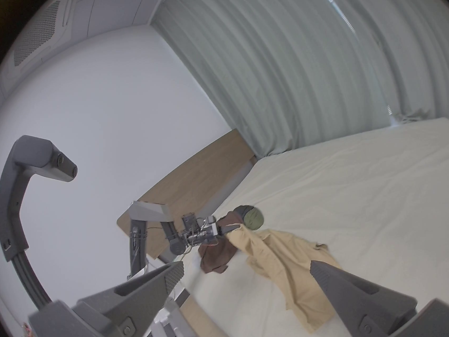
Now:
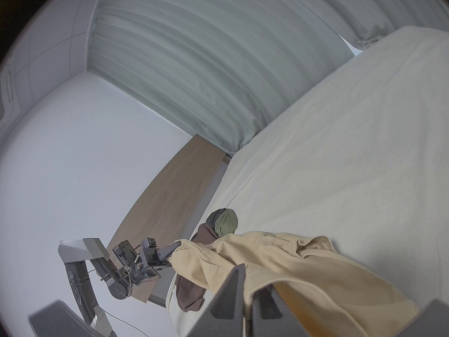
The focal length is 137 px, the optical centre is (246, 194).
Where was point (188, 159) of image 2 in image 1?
[224, 149]
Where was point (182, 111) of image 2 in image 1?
[232, 104]
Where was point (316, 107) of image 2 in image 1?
[343, 160]
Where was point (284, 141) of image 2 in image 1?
[312, 176]
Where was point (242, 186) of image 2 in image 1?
[270, 194]
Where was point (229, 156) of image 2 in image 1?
[256, 158]
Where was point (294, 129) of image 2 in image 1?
[322, 169]
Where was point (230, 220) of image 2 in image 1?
[259, 218]
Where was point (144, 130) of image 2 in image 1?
[192, 107]
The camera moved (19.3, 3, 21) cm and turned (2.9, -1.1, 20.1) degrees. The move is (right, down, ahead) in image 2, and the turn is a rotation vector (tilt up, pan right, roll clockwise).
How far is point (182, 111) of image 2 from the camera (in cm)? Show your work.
In image 1: (232, 104)
Lens distortion: too large to triangulate
Depth by eye ≈ 117.1 cm
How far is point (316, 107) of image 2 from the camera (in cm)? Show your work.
In image 1: (343, 160)
Lens distortion: too large to triangulate
Depth by eye ≈ 52.4 cm
